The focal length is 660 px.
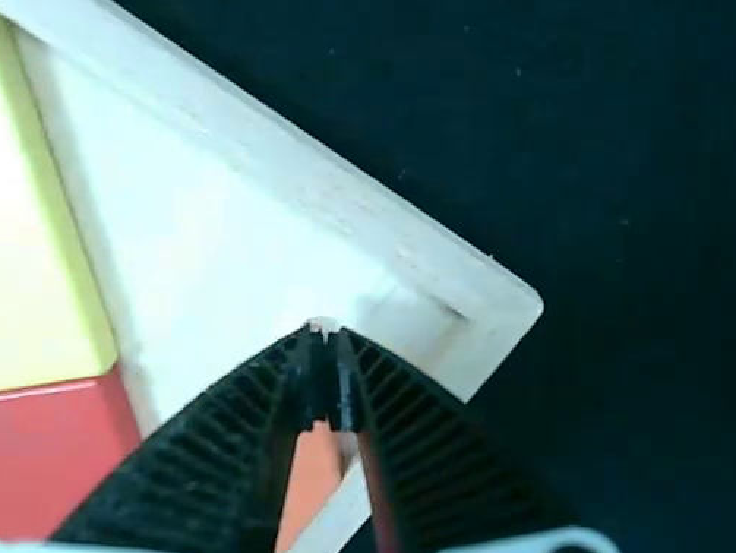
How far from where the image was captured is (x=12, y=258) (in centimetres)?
12.7

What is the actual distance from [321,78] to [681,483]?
0.390 feet

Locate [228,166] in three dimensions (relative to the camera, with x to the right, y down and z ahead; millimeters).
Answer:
(-26, -21, 123)

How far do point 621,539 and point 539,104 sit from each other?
0.338ft

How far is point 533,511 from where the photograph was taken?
0.088 meters

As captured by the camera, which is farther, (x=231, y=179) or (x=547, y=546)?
(x=231, y=179)

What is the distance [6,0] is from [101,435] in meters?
0.086

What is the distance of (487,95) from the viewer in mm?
119

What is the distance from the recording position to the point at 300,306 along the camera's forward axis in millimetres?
135

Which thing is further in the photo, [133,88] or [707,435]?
[707,435]

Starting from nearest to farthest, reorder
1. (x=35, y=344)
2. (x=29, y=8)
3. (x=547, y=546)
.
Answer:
(x=547, y=546), (x=29, y=8), (x=35, y=344)

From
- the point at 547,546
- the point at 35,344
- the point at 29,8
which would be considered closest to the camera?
the point at 547,546

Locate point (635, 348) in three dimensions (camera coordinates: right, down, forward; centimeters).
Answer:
(5.6, 1.5, 13.9)

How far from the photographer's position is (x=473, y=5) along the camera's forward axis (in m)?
0.113

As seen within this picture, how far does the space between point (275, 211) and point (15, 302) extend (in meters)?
0.054

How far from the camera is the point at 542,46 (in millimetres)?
116

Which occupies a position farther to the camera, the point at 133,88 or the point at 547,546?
the point at 133,88

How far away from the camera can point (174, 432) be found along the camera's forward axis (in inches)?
3.90

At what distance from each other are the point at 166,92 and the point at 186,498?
0.228 ft

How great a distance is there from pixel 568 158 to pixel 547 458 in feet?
0.220

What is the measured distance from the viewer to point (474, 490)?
0.091 m

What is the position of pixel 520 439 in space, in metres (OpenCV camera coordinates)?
(0.033, 0.036, 0.147)

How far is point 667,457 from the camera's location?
15.0cm
